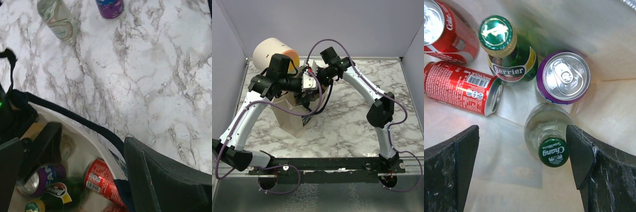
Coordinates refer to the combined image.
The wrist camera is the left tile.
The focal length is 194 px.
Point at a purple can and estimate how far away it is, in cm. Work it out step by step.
Position in the image: (109, 5)
Edge pixels: (98, 7), (123, 7)
Span in pixels = 123 - 98 = 25 px
Physical span ≈ 6.4 cm
Depth = focal length × physical span / span in pixels = 194 × 6.4 / 25 = 49.7 cm
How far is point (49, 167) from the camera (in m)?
0.41
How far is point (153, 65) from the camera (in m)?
0.45
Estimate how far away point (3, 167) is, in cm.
11.2
